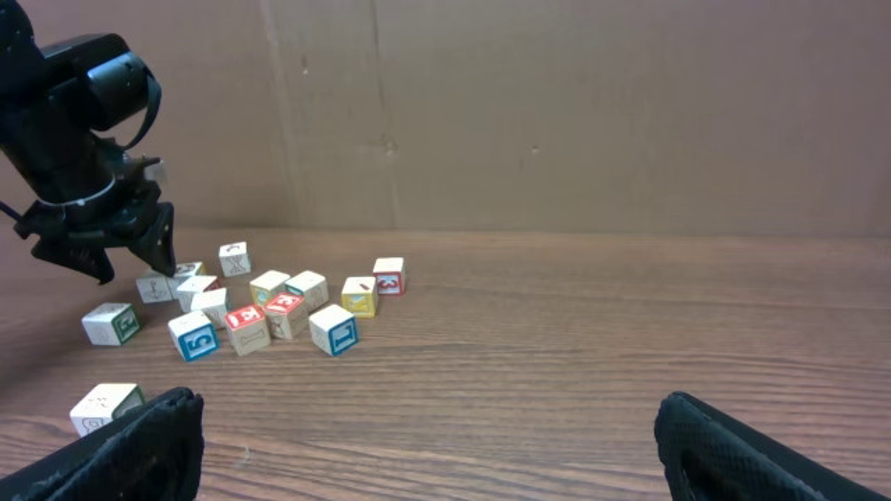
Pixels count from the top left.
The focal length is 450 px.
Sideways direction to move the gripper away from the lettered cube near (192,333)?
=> right
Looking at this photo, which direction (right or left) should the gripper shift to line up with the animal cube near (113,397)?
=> left
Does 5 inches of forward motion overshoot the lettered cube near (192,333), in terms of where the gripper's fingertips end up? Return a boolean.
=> false
